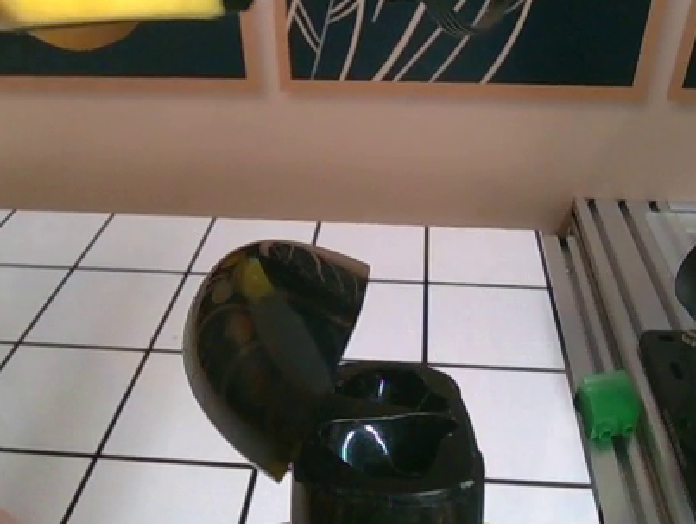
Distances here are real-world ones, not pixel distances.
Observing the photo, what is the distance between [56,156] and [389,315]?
40.8 centimetres

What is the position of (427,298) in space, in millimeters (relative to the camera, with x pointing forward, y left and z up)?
(543, -63, -29)

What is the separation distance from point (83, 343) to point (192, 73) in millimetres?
283

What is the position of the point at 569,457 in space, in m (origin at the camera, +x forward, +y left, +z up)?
(0.405, -0.135, -0.119)

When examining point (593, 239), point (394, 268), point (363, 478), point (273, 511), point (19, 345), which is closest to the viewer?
point (363, 478)

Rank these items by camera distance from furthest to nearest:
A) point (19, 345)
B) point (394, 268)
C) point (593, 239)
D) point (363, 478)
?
point (593, 239), point (394, 268), point (19, 345), point (363, 478)

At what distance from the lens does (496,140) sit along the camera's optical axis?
2.160ft

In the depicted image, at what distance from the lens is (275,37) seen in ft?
2.068

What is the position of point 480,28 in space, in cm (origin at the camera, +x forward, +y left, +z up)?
(60.3, -11.5, 20.0)

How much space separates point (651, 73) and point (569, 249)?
169 mm

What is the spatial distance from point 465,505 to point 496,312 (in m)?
0.477

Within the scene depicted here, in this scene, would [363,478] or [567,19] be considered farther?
[567,19]

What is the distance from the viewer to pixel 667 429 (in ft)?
1.382

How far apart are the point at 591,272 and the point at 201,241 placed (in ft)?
1.135

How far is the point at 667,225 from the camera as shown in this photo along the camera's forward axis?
629 millimetres

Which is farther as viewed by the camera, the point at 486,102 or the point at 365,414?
the point at 486,102

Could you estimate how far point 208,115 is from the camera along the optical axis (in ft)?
2.213

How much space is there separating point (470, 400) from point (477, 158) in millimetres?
296

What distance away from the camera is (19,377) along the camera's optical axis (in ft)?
1.557

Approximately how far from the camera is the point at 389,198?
0.700m

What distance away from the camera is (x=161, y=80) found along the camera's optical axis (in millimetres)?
661

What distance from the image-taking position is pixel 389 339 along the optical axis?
1.646 feet

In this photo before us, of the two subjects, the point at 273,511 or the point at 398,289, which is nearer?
the point at 273,511
